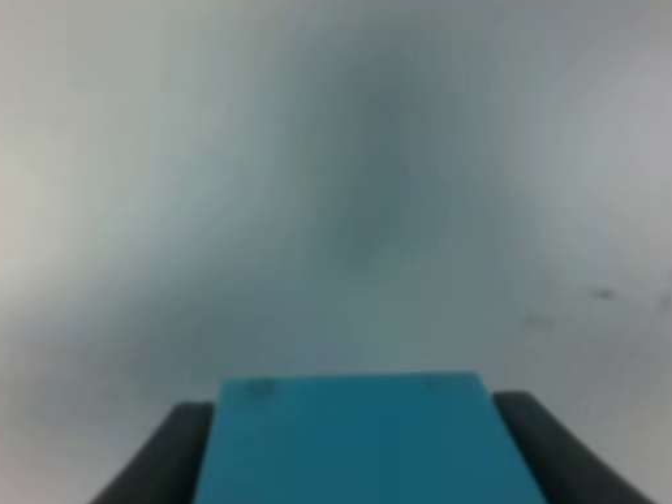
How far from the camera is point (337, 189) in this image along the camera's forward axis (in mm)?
166

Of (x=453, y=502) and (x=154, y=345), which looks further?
(x=154, y=345)

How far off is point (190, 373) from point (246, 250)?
0.03 metres

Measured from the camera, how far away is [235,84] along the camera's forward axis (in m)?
0.16

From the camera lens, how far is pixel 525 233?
6.88 inches

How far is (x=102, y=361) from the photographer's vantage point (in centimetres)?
16.2

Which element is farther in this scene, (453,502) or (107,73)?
(107,73)

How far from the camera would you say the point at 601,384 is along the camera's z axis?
18.3cm

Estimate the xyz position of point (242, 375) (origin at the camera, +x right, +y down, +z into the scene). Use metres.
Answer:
(-0.020, 0.026, 0.168)

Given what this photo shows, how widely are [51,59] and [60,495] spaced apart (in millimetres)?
89

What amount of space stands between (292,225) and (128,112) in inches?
1.59

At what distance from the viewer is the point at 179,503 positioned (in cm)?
9.6

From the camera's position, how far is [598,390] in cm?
18.3

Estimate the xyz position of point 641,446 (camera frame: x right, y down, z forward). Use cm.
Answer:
(7.1, 4.5, 18.7)

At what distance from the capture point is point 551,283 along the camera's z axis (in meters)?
0.18

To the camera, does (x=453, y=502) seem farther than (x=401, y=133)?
No

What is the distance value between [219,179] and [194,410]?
0.06 metres

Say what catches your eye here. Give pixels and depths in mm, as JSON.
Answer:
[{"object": "sky-blue cube", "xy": [369, 460], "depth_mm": 96}]
